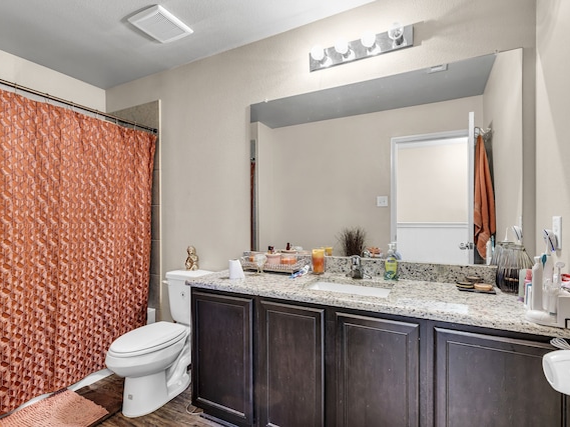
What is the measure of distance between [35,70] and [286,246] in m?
2.57

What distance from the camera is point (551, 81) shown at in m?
1.24

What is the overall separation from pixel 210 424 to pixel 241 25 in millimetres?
2564

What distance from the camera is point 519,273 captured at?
1.34 metres

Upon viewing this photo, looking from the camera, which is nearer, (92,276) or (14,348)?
(14,348)

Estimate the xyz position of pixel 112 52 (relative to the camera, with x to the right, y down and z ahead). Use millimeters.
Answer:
(-1361, -1275, 2354)

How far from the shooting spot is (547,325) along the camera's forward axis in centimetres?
100

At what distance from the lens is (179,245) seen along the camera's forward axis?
8.58ft

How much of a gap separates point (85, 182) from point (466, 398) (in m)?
2.59

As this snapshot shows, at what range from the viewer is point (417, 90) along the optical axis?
169cm

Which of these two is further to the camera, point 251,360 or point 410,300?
point 251,360

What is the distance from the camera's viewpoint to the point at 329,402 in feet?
4.49

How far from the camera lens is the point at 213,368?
1.70m

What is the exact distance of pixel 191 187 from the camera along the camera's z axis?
2.54 m

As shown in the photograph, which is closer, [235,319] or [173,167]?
[235,319]

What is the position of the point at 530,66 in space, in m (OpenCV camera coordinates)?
(1.23, -0.74, 1.44)

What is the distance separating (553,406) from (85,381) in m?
2.75

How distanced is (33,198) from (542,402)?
276 centimetres

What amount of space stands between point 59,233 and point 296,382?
1.83 metres

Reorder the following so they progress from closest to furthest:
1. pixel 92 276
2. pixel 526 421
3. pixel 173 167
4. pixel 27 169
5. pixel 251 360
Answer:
pixel 526 421 < pixel 251 360 < pixel 27 169 < pixel 92 276 < pixel 173 167

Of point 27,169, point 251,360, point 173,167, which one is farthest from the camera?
point 173,167

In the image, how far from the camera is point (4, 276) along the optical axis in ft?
5.78

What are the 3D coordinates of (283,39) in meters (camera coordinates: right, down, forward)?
(-0.01, -1.25, 2.10)
